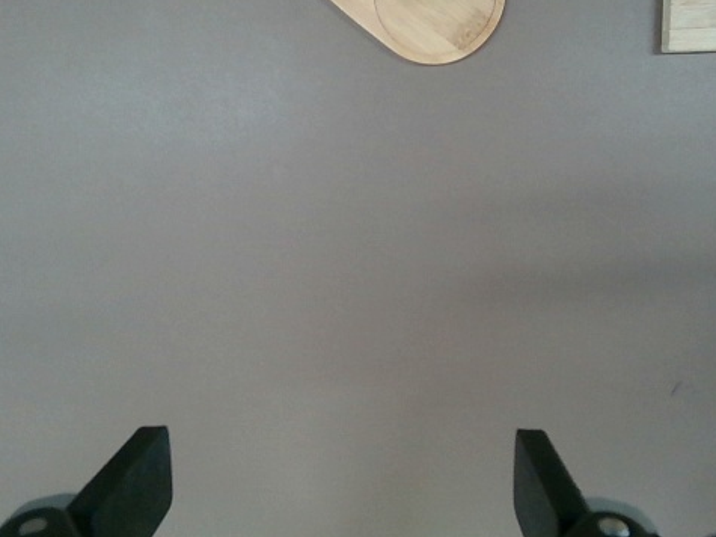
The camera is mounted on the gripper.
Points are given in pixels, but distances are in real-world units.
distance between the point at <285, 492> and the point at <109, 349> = 26 cm
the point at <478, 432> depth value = 66 cm
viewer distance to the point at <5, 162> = 62 cm
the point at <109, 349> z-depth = 66 cm
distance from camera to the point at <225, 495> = 70 cm
